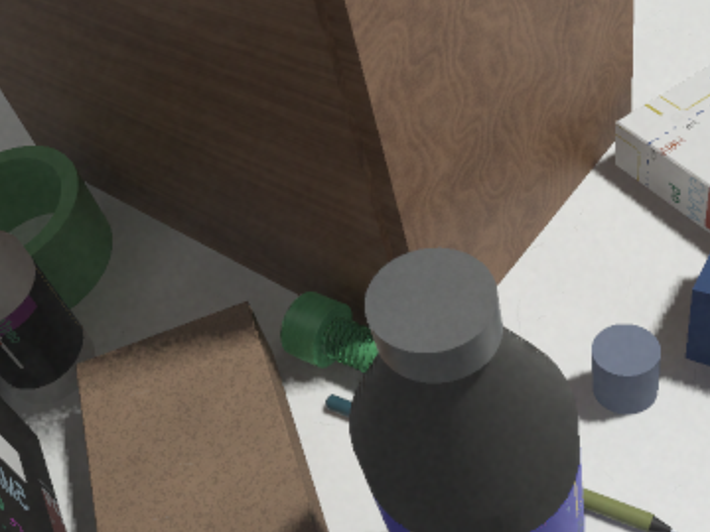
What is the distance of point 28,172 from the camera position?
1.689 ft

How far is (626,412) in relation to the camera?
398mm

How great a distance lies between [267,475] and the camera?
0.359 meters

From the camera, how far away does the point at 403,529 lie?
27.1cm

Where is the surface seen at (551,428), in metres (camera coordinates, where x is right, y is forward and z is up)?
(0.048, 0.250, -0.041)

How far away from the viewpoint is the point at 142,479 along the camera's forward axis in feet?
1.204

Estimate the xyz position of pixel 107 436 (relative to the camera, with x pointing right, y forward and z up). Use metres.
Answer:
(-0.104, 0.383, -0.073)

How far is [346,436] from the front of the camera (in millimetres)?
415

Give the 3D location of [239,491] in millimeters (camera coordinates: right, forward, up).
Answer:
(-44, 357, -87)

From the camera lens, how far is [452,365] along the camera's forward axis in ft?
0.722

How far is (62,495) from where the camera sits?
42.1 centimetres

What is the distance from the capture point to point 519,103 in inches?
15.47
